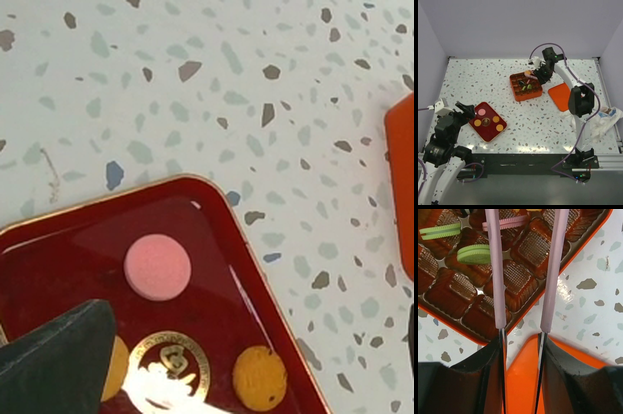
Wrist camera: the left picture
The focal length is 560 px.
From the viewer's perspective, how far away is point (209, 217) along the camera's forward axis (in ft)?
1.351

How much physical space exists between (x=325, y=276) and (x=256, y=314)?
0.073 m

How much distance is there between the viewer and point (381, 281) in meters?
0.458

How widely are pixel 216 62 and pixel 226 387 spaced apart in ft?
0.852

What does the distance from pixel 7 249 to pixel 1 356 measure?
9.98 inches

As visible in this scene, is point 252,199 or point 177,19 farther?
point 177,19

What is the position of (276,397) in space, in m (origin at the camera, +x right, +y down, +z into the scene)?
(0.047, 0.129, 0.373)

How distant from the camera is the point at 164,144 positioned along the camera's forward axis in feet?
1.388

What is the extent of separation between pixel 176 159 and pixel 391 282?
0.209 m

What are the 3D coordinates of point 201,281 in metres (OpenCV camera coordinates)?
(-0.003, 0.051, 0.392)

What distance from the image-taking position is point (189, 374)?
36.2cm

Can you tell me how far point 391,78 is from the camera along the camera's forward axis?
561mm

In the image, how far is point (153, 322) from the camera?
367mm

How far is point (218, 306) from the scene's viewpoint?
0.390 metres

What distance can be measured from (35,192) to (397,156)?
1.037 feet

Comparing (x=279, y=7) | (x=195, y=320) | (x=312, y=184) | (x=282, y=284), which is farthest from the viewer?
(x=279, y=7)

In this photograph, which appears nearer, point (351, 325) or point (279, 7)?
point (351, 325)

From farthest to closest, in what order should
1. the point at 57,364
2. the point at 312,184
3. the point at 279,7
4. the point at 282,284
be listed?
1. the point at 279,7
2. the point at 312,184
3. the point at 282,284
4. the point at 57,364

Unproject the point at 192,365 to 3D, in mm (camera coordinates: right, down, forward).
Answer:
(-9, 103, 365)

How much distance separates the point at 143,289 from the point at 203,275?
0.048 meters

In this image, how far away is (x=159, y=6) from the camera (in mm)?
469

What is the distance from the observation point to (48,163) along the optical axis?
38.2 centimetres

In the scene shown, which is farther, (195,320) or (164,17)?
(164,17)
